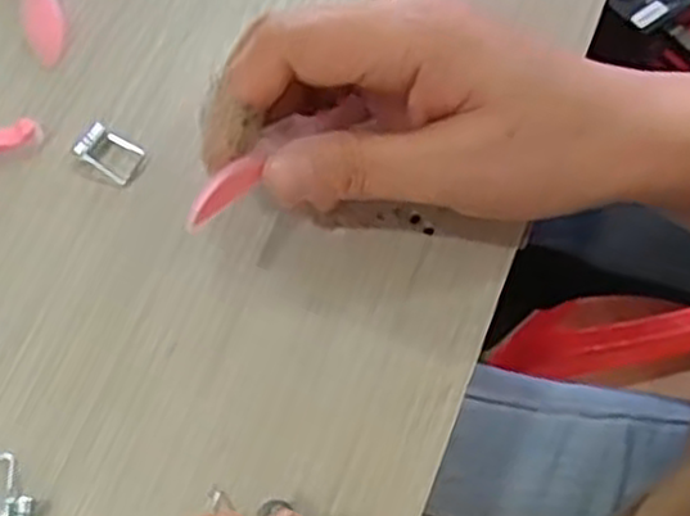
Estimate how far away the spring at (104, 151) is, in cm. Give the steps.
Edge pixels: (79, 136), (138, 177)
Real size ≈ 2.4 cm
Size in pixels = √((138 − 79)² + (177 − 136)²) = 72 px
Focal length ≈ 910 px
Depth = focal length × real size ÷ size in pixels = 910 × 2.4 ÷ 72 = 30.3 cm
